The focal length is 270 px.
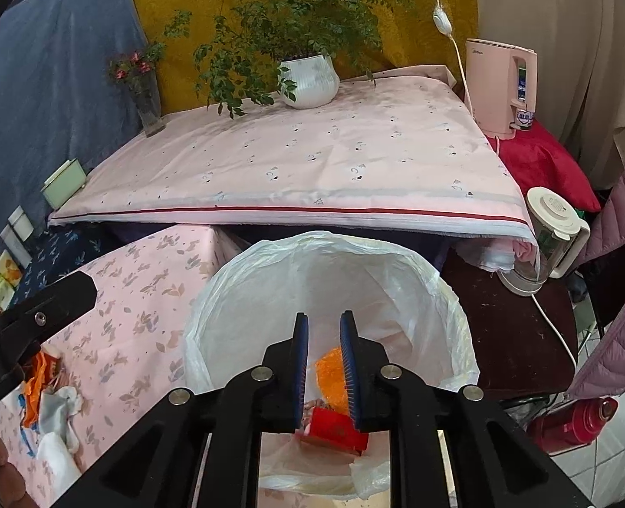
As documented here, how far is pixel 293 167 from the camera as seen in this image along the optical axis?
0.39 metres

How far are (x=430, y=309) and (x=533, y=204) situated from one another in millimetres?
370

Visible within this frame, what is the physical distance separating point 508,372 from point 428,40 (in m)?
0.87

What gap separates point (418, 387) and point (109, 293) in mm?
440

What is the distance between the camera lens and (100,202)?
0.50m

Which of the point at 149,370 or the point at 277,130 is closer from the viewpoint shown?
the point at 149,370

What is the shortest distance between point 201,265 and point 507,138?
697 mm

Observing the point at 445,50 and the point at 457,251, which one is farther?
the point at 445,50

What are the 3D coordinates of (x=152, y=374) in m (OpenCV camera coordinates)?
(-0.170, 0.126, 0.226)

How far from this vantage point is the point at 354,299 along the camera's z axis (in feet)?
1.11

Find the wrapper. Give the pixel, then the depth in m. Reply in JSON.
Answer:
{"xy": [331, 376], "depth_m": 0.365}

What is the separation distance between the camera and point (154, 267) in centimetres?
34.9

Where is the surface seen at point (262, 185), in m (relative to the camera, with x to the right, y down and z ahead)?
(-0.070, -0.096, 0.364)

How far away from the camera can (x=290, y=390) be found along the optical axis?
7.3cm

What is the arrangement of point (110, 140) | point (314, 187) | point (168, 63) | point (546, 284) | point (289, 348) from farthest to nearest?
point (110, 140) → point (168, 63) → point (546, 284) → point (314, 187) → point (289, 348)

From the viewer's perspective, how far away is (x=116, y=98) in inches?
32.38

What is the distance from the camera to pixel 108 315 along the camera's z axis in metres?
0.30

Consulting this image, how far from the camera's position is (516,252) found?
0.28m

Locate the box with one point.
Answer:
[335, 433]
